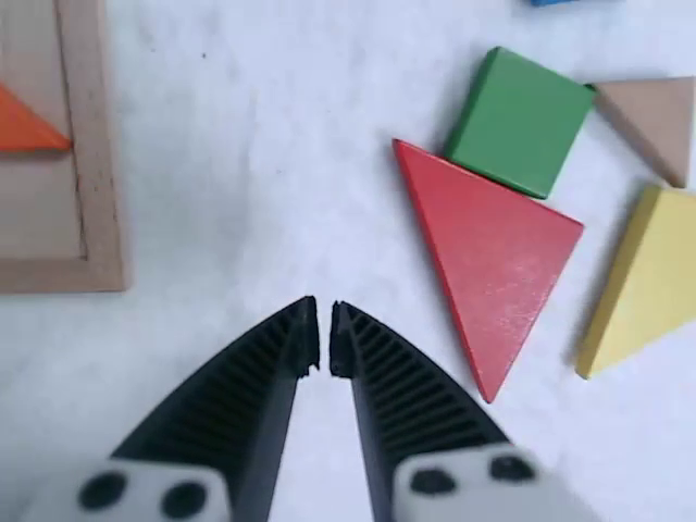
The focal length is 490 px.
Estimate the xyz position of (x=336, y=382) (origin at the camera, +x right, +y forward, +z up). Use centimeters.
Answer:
(-0.8, 17.1, -4.2)

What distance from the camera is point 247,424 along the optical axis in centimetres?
9.0

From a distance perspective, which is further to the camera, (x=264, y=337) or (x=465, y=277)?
(x=465, y=277)

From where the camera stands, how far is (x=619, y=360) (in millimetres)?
169

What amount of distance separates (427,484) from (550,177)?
0.111 metres

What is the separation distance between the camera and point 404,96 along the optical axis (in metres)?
0.158

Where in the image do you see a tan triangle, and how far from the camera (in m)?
(654, 125), 0.156 m

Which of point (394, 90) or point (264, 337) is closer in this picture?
point (264, 337)

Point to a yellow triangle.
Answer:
[647,282]

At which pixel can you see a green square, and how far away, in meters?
(520, 119), 0.151 meters

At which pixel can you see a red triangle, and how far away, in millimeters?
(491, 255), 158 millimeters

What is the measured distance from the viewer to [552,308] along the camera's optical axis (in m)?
0.174

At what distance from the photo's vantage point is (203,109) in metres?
0.153

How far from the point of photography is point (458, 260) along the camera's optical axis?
0.157m

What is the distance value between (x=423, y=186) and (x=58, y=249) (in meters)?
0.117

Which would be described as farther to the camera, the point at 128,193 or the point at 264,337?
the point at 128,193

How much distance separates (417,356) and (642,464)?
133mm

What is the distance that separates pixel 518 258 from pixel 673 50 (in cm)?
8.7

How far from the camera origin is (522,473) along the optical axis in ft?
0.250

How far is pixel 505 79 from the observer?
0.148 meters

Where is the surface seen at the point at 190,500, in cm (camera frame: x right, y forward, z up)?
(-2.4, 7.1, -3.5)
